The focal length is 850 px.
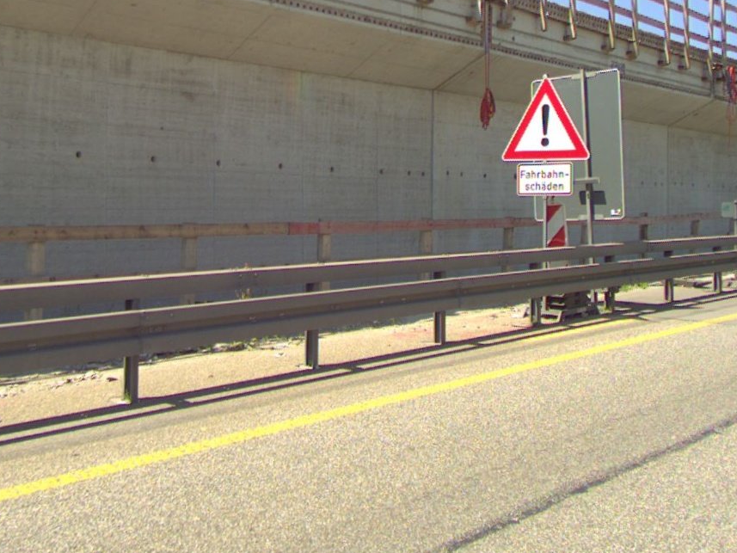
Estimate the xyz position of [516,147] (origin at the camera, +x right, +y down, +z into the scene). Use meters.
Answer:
(1.90, -1.65, 11.67)

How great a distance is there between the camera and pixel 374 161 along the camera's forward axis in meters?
14.0

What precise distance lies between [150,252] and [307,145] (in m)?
3.24

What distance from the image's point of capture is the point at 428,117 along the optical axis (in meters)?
15.1

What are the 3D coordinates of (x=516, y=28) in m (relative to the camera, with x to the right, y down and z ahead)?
(2.51, -4.13, 15.16)

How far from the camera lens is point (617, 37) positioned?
17.7 meters

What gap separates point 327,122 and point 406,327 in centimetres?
406

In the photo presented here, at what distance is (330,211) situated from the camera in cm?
1322

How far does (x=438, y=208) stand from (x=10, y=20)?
8.46 metres

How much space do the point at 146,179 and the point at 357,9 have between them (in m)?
3.89

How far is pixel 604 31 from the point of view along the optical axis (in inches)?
696

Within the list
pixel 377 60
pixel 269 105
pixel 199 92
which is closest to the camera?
pixel 199 92

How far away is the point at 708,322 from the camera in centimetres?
1118

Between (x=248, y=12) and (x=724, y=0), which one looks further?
(x=724, y=0)

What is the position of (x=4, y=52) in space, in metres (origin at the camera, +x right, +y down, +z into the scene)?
(-4.04, -2.39, 8.85)

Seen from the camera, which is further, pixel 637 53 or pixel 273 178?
pixel 637 53

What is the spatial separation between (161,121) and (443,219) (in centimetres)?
630

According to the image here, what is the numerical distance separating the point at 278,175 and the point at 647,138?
12460 millimetres

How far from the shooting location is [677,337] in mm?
10011

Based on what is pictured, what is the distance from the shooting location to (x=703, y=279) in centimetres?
1623

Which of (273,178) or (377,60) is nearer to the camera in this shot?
(273,178)

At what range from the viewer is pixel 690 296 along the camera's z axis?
14396 mm

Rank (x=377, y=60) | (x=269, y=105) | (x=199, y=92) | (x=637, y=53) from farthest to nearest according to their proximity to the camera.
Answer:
(x=637, y=53) > (x=377, y=60) > (x=269, y=105) > (x=199, y=92)
